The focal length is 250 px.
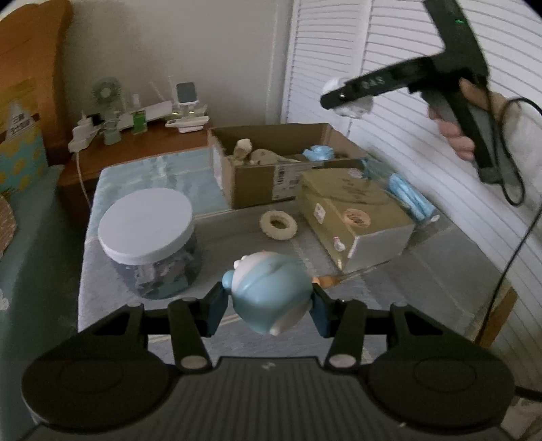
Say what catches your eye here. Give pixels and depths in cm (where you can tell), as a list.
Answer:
- white lid (148, 233): 20.0 cm
- closed tan box (352, 217): 24.8 cm
- open box (257, 176): 31.2 cm
- white cloth (356, 107): 20.3 cm
- beige ring (278, 224)

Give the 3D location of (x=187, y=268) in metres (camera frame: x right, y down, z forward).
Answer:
(-0.078, 0.040, 0.237)

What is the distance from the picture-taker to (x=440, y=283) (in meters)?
0.261

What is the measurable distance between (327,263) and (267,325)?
17.6 centimetres

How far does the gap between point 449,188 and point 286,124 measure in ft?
1.065

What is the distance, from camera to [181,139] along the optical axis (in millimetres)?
650

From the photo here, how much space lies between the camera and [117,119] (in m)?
0.613

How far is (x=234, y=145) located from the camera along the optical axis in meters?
0.407

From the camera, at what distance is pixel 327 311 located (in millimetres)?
101

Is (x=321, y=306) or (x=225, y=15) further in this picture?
(x=225, y=15)

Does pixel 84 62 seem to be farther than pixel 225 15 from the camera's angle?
No

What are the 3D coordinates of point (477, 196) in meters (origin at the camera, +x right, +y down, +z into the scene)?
(0.358, -0.052, 0.318)

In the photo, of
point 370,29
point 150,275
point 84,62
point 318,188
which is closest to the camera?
point 150,275

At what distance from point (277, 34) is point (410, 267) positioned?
0.954 meters

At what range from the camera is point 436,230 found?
0.340 meters

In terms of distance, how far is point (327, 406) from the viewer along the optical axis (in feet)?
0.145

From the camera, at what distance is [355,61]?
494mm

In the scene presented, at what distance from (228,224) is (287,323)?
21.4 cm
